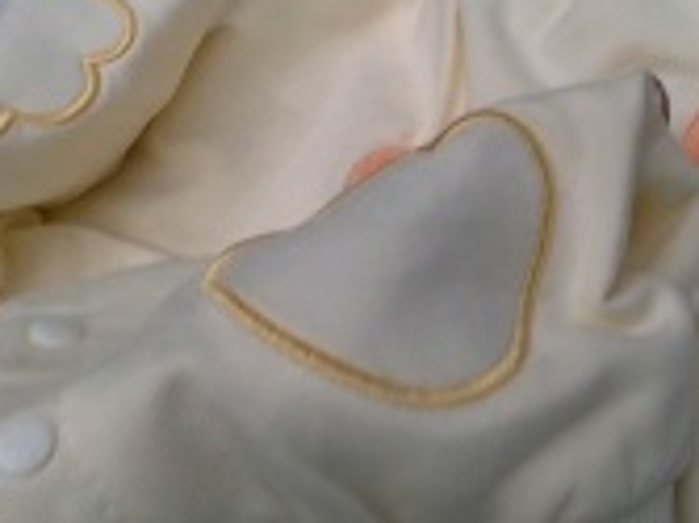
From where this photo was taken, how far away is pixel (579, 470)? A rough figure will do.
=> 136 millimeters.
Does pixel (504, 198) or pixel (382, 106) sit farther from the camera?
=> Pixel (382, 106).
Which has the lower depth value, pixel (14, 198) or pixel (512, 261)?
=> Pixel (512, 261).
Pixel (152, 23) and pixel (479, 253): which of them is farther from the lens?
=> Pixel (152, 23).
